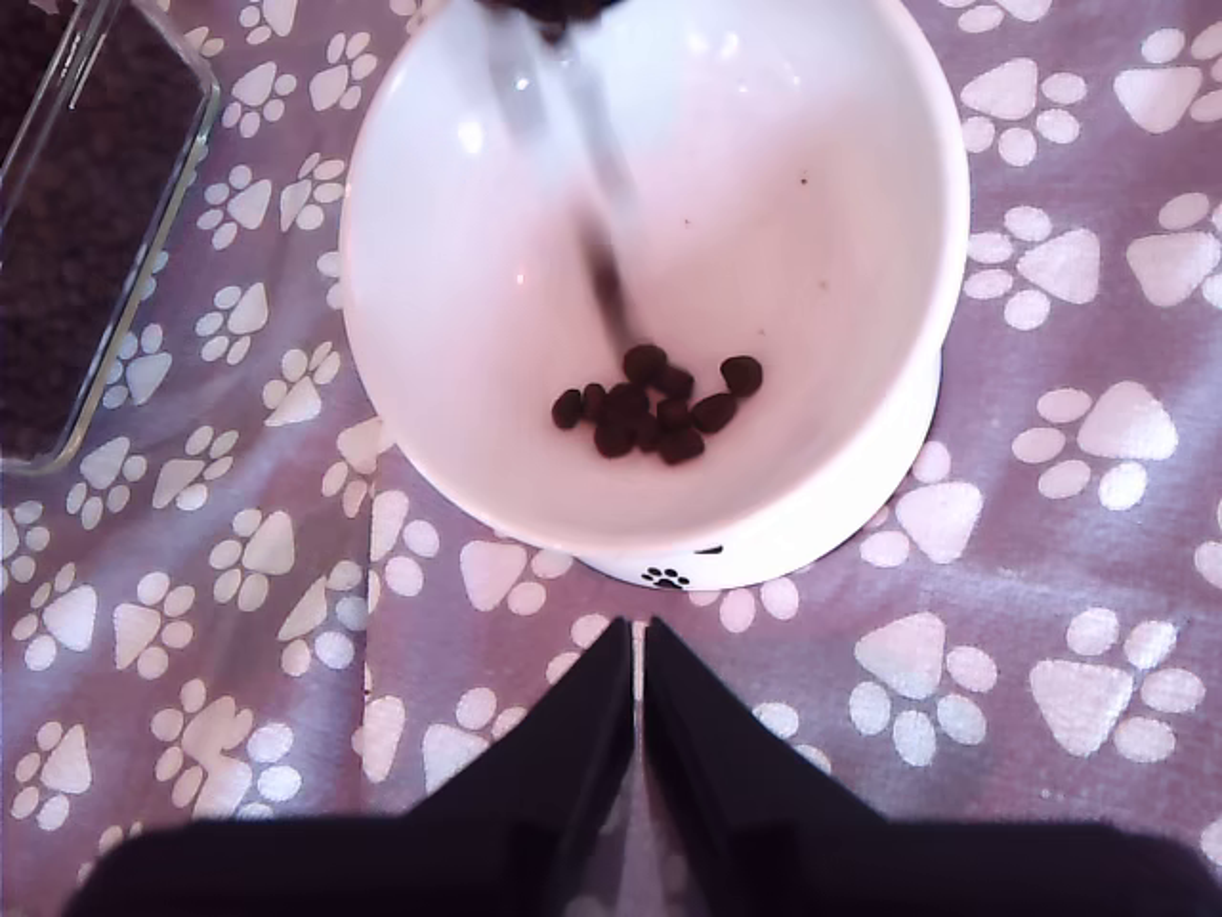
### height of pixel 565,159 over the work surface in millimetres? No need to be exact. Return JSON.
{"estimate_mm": 51}

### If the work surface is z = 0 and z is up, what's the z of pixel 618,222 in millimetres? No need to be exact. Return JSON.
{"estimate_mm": 42}

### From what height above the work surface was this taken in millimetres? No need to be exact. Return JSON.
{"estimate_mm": 210}

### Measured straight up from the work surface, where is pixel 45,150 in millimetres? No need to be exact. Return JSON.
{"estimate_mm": 55}

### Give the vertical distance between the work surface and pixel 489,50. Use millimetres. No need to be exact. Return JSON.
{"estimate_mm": 77}

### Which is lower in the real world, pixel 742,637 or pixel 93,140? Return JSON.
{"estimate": "pixel 742,637"}

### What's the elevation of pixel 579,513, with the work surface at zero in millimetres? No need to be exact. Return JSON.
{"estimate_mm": 48}

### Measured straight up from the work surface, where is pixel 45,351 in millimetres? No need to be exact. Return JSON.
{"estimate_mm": 27}

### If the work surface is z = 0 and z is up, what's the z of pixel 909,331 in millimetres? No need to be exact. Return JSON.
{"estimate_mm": 63}

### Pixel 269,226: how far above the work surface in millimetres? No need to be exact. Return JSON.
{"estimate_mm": 0}

